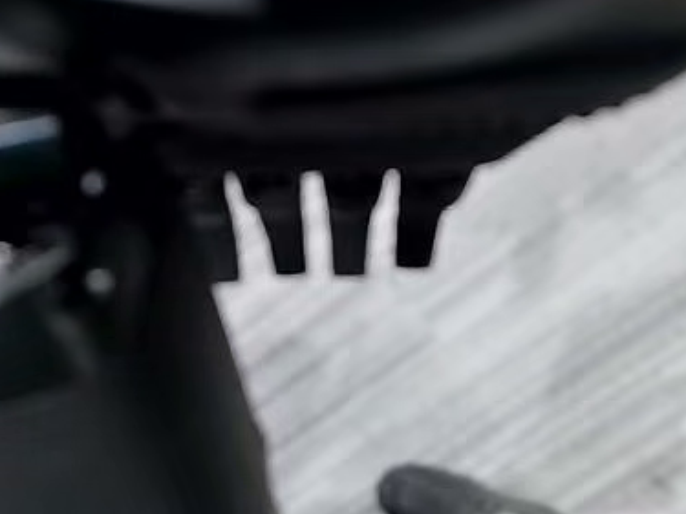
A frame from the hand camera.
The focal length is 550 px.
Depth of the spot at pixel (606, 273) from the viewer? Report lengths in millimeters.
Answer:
584mm
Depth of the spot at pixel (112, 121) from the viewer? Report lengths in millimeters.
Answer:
67mm
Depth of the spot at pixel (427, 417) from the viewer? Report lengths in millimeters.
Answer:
611mm
